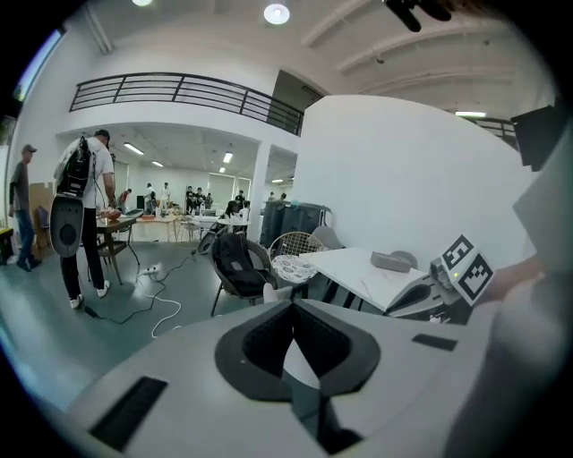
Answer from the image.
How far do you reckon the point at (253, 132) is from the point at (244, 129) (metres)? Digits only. 0.21
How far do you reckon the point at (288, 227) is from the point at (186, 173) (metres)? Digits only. 5.20
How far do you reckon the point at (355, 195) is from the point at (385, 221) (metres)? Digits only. 0.57
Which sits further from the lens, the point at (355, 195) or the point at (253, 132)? point at (253, 132)
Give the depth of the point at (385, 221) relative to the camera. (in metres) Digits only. 1.44
